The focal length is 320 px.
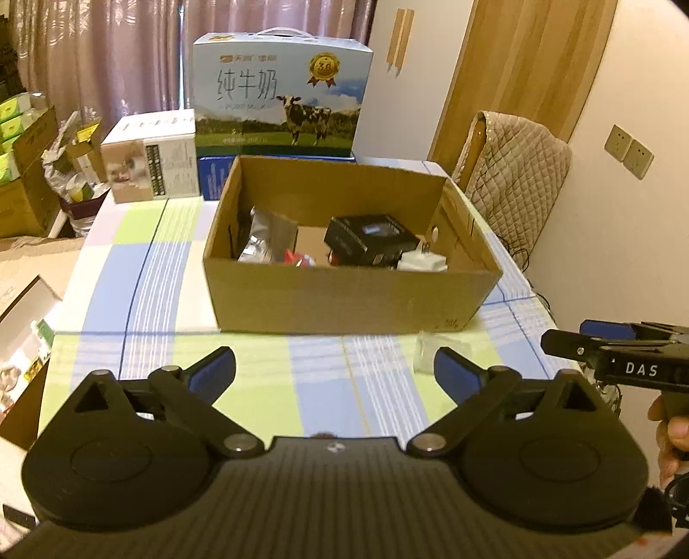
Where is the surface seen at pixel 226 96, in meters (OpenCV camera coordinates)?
(-0.166, -0.269, 0.413)

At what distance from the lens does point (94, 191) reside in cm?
84.1

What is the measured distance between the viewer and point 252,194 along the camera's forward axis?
470 mm

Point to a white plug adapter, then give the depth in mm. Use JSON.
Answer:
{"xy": [424, 260], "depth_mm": 444}

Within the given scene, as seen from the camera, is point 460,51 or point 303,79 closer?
point 303,79

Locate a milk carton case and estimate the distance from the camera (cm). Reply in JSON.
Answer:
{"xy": [280, 99], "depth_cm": 43.7}

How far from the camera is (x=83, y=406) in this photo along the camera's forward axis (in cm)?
6.3

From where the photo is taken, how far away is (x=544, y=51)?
1.821 feet

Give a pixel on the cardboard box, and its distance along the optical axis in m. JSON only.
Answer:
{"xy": [345, 297], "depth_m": 0.341}

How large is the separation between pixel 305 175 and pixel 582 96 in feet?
3.008

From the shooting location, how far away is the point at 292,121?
0.468m

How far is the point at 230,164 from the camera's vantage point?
1.639 feet

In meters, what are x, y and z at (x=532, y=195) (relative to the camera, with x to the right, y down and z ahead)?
(0.606, -0.241, 0.841)

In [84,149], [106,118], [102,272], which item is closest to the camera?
[102,272]

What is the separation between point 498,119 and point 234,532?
86.8 cm

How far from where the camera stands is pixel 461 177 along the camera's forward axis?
0.797 metres

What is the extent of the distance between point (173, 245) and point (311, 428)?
34.3 cm

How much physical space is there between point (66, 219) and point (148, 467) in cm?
132.5

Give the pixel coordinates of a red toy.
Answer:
[297,259]

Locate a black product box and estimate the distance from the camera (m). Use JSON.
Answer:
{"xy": [370, 237], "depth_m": 0.435}

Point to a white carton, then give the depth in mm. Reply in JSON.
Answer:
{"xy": [151, 157], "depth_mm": 458}

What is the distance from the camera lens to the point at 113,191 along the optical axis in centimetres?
47.6

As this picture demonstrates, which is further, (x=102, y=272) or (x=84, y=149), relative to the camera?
(x=84, y=149)
